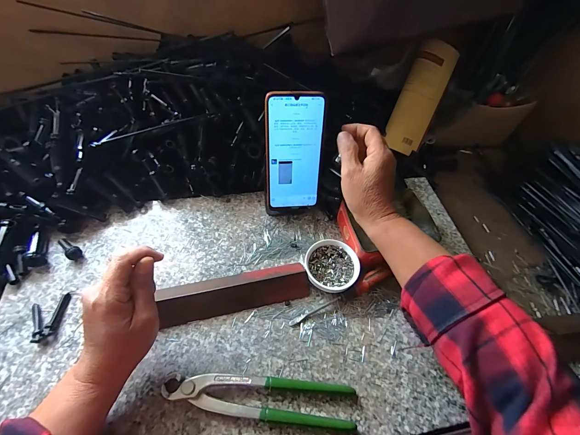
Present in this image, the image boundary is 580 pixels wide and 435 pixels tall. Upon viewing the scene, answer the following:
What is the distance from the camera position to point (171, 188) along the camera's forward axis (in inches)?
17.44

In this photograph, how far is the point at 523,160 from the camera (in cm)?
60.6

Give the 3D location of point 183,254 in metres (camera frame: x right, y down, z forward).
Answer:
(-0.150, 0.052, 0.396)

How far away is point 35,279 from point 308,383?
37.0cm

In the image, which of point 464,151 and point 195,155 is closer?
point 195,155

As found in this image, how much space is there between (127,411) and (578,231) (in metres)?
0.685

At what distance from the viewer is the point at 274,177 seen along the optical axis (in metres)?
0.399

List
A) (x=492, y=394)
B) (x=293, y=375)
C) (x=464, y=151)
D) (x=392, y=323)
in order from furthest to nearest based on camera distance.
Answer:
(x=464, y=151)
(x=392, y=323)
(x=293, y=375)
(x=492, y=394)

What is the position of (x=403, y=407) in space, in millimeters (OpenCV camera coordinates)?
(125, 208, 308)

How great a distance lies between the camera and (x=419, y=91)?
521 mm

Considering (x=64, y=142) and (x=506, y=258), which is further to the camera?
(x=506, y=258)

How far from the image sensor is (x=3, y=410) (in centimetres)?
28.4

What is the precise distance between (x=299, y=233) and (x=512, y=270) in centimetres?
35.2

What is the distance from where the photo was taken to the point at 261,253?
0.404 meters

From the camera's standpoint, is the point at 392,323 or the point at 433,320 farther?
the point at 392,323

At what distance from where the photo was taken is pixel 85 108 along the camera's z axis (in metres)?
0.430

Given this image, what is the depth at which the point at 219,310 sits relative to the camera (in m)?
0.347

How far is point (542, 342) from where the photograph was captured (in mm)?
221

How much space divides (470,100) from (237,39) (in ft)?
1.372

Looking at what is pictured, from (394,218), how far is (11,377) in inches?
17.57

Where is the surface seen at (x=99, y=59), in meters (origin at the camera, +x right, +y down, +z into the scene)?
(-0.329, -0.272, 0.484)

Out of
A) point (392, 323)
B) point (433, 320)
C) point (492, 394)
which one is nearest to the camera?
point (492, 394)

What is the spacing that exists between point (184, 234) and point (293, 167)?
0.618ft
